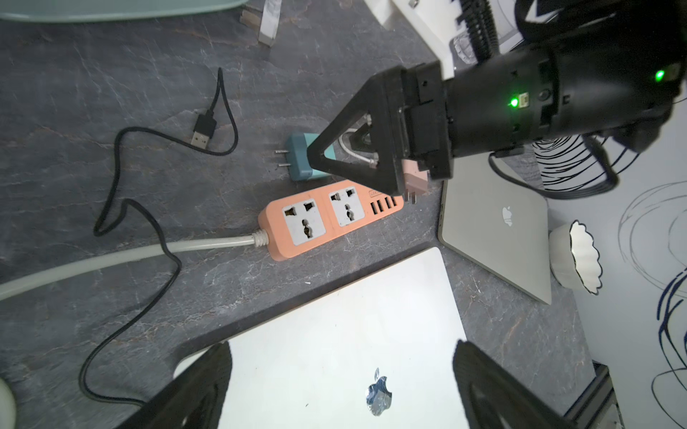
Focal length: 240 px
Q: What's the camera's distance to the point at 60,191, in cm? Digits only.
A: 16.4
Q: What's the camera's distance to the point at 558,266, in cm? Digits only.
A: 47.2
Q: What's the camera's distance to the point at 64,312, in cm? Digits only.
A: 15.4
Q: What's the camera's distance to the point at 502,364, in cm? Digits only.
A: 36.5
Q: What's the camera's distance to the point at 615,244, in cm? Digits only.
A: 49.8
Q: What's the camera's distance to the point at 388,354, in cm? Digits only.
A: 25.5
